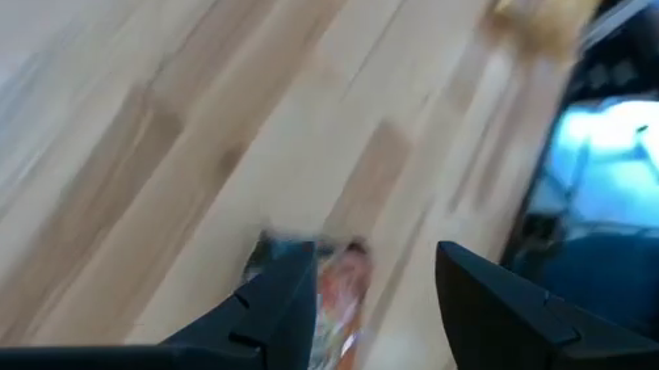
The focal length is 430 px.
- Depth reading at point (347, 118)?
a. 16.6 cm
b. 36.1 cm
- b
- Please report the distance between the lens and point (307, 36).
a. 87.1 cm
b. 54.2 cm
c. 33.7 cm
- c
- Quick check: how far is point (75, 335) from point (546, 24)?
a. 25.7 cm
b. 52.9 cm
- b
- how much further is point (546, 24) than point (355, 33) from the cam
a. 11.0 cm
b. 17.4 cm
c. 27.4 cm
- a
